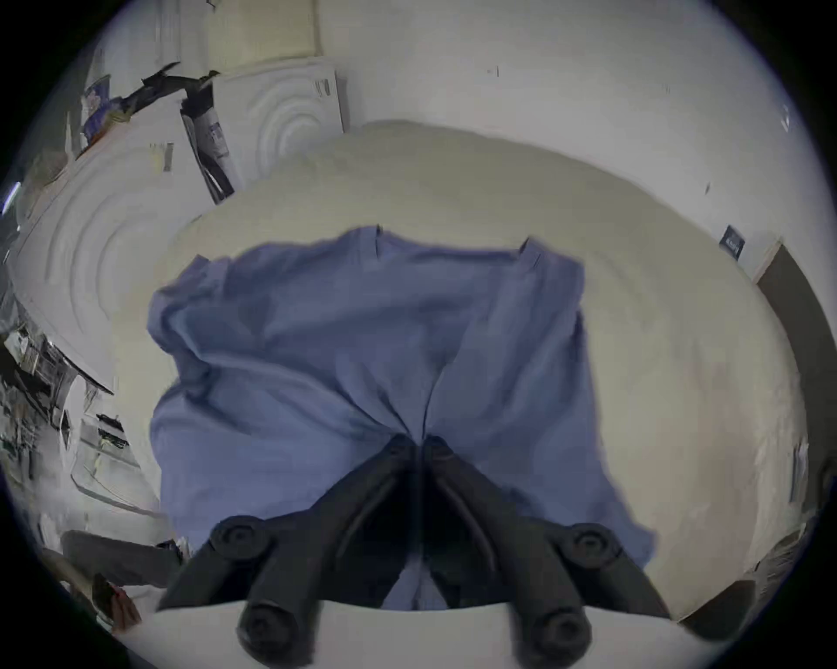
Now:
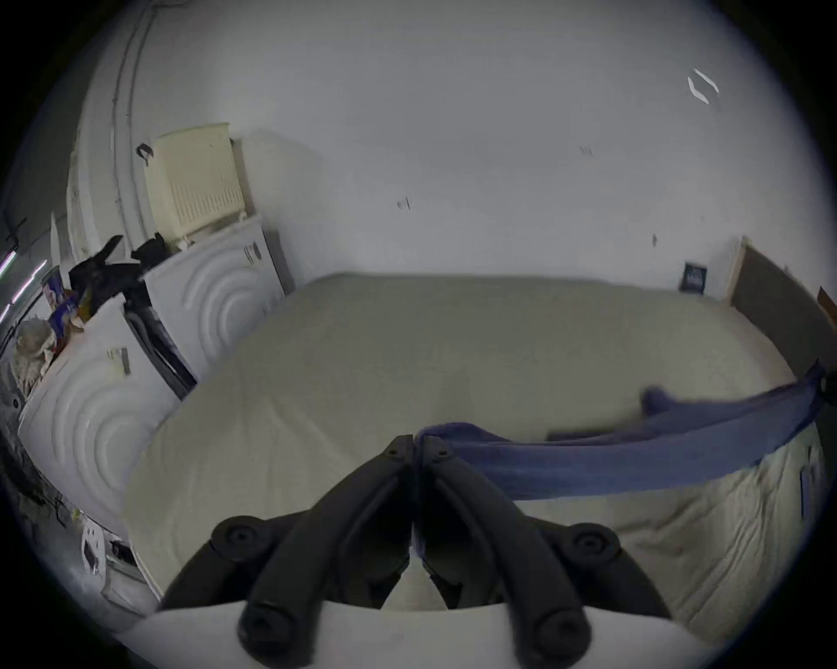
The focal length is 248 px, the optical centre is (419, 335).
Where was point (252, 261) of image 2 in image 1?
[320, 94]
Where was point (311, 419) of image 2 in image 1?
[421, 180]
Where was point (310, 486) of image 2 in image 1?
[435, 219]
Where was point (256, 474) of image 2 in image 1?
[350, 214]
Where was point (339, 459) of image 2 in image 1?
[467, 204]
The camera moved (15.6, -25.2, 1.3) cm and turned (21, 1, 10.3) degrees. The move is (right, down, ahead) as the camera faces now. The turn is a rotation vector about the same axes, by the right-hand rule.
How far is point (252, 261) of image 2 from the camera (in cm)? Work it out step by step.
In image 1: (320, 94)
Lens distortion: too large to triangulate
Depth: about 80.7 cm
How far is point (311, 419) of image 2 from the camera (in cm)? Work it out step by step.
In image 1: (421, 180)
Lens distortion: too large to triangulate
Depth: about 39.6 cm
